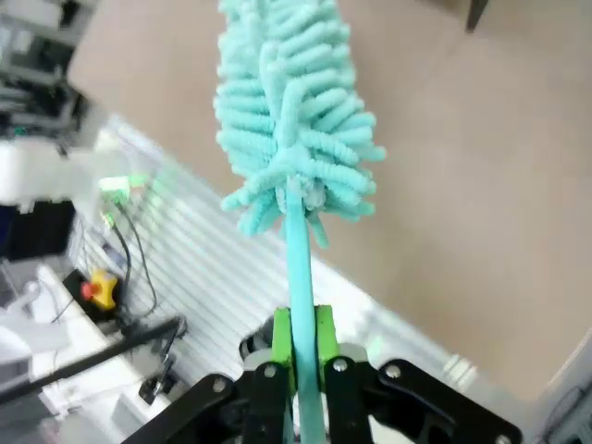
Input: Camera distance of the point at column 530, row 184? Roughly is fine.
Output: 35 cm
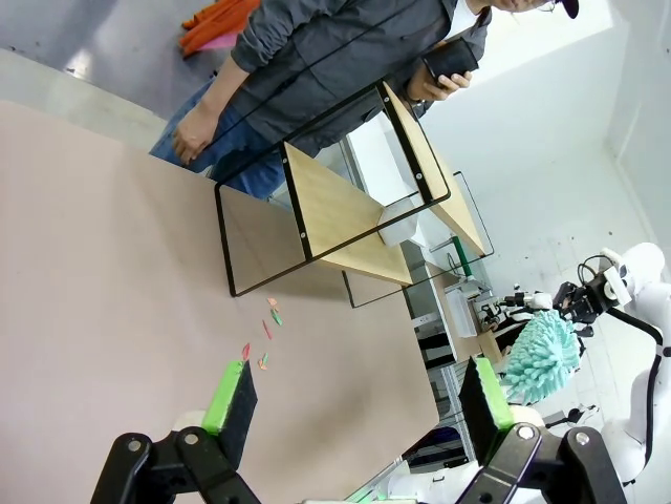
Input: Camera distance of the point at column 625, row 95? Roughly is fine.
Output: 256 cm
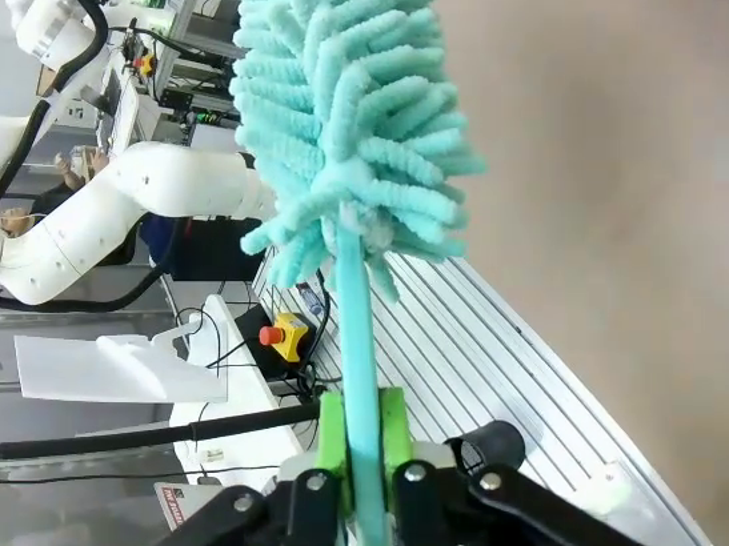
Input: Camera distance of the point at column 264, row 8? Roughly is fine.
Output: 15 cm
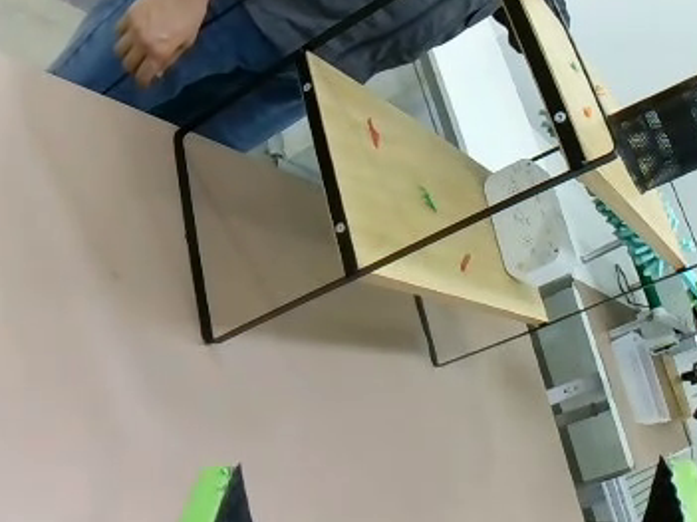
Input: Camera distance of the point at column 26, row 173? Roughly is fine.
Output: 53 cm
